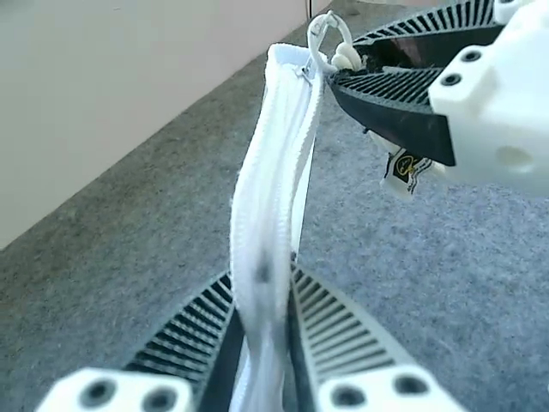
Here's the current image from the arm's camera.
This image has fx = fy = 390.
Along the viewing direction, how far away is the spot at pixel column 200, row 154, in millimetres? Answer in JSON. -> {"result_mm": 494}
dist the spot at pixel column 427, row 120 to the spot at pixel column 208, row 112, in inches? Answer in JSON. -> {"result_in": 18.1}
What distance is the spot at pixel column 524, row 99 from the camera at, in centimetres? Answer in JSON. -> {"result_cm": 11.4}
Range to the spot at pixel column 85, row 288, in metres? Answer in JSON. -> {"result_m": 0.384}
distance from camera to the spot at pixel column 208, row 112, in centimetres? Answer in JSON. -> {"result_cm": 55.7}
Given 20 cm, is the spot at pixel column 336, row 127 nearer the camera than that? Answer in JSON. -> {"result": false}
